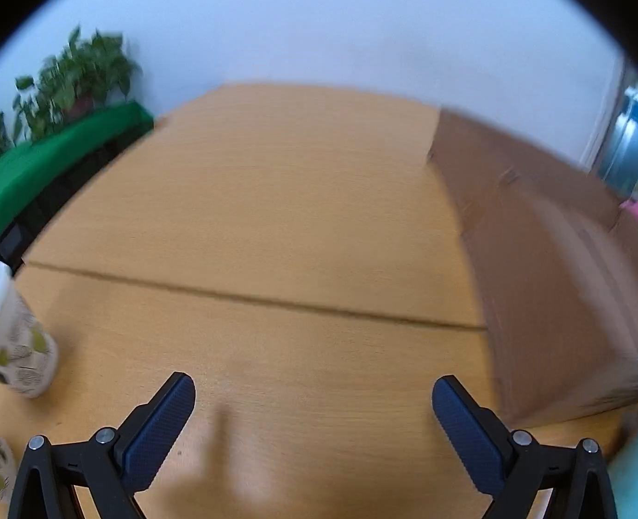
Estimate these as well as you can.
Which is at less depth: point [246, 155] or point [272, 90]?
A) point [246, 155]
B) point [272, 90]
A)
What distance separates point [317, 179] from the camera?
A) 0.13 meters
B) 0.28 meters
B)
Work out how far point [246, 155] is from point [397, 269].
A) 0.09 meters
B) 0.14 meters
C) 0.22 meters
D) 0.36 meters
C)
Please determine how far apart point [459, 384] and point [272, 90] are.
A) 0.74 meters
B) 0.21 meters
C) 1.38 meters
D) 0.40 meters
A)
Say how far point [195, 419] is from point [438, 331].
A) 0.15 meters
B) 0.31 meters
A)
